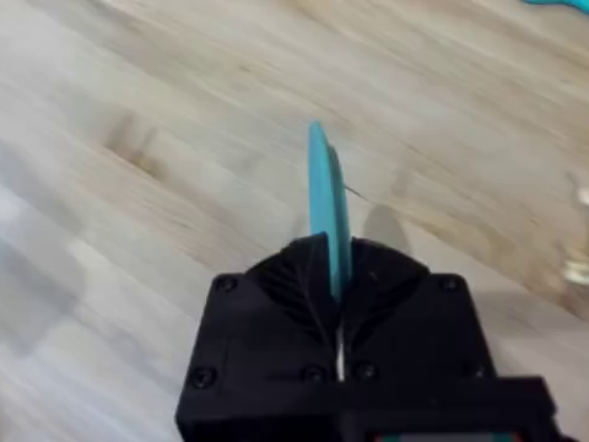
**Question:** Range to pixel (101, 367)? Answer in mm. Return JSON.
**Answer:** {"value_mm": 446}

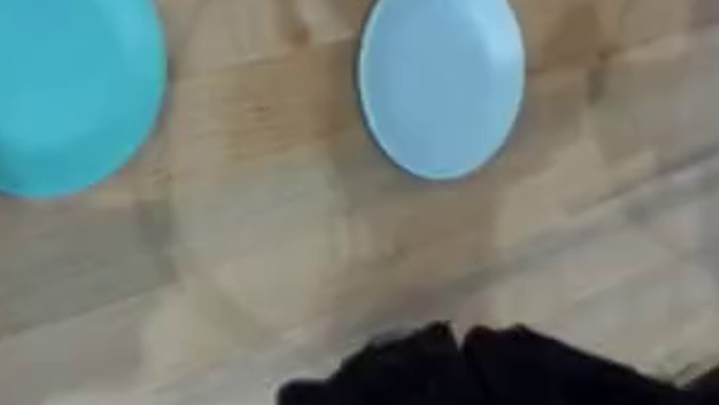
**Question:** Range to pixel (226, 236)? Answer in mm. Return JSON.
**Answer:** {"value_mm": 429}

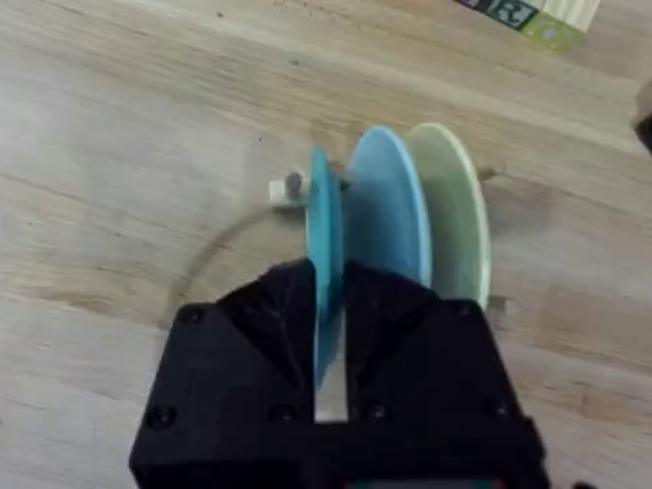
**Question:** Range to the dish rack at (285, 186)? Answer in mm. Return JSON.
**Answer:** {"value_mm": 287}

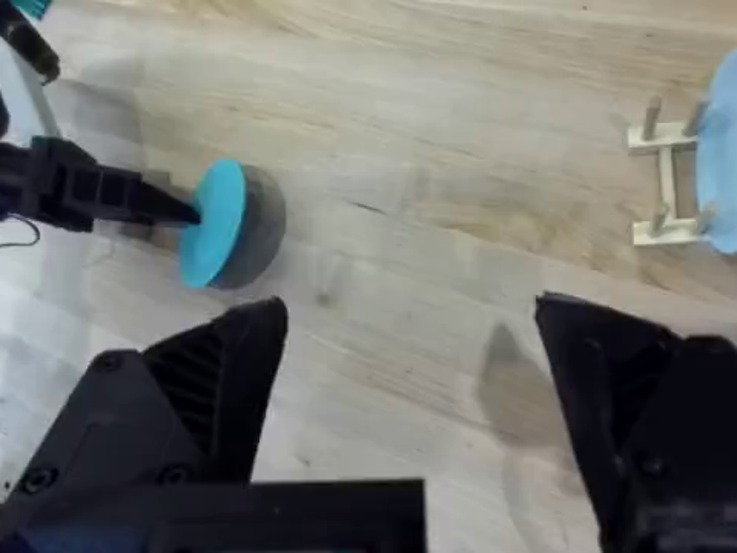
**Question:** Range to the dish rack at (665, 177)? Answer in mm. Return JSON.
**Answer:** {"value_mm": 369}

